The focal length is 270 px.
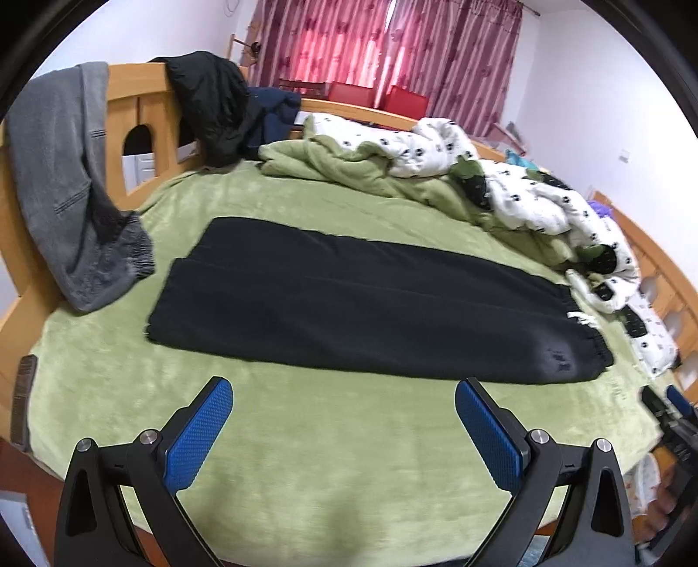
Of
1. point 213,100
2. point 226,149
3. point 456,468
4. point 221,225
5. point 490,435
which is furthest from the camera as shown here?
point 226,149

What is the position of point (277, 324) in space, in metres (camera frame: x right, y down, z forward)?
(-0.084, 0.026, 0.327)

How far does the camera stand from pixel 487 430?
0.257 feet

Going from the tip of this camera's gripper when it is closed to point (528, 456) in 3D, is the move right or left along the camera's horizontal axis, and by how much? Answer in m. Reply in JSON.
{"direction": "right", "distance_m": 0.055}

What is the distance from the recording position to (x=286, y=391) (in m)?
0.277

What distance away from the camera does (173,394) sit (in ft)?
0.781

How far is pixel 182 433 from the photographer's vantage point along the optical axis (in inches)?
2.64

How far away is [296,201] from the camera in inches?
25.30

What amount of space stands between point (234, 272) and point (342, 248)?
0.213 m

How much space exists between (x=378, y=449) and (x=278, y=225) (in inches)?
16.64

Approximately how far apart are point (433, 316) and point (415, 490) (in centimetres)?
24.5

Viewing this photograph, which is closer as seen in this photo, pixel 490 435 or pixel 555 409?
pixel 490 435

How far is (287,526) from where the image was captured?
0.172 metres

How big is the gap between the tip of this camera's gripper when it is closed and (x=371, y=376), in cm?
19.2

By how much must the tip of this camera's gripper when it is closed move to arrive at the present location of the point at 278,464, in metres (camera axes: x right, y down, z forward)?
(-0.062, 0.118, 0.085)

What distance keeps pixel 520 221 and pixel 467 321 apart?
0.519 meters

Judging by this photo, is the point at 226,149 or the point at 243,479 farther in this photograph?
the point at 226,149

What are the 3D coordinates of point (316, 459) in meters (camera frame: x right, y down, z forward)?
(-0.027, 0.151, 0.227)

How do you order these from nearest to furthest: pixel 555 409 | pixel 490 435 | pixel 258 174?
pixel 490 435, pixel 555 409, pixel 258 174

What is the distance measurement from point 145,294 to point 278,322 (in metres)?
0.226

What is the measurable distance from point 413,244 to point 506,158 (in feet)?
2.491

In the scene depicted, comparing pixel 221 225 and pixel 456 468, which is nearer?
pixel 456 468

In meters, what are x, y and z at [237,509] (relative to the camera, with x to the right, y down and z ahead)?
(-0.096, 0.184, 0.173)

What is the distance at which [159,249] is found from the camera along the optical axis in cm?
41.3

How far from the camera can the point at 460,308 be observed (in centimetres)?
40.4

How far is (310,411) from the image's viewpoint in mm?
266

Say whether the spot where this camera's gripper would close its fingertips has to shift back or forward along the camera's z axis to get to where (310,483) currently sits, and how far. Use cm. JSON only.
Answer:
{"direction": "forward", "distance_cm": 7.8}
